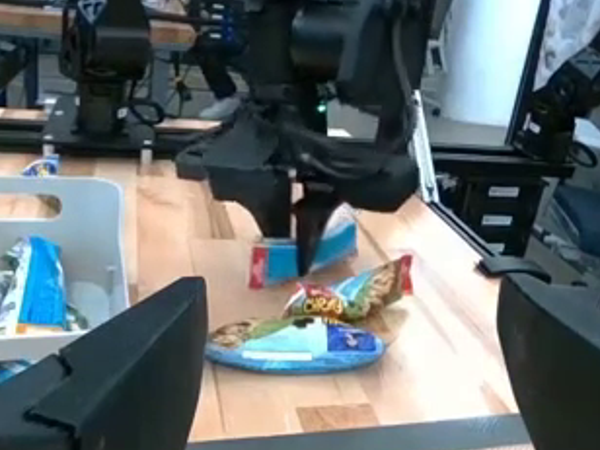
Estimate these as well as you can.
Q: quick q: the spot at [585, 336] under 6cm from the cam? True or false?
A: false
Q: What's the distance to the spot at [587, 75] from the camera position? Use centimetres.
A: 80.6cm
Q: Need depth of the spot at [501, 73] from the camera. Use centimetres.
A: 360.5cm
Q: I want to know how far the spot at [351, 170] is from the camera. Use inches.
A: 16.2in
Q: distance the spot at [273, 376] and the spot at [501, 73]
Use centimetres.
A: 355.8cm
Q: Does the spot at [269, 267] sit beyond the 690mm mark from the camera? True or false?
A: false
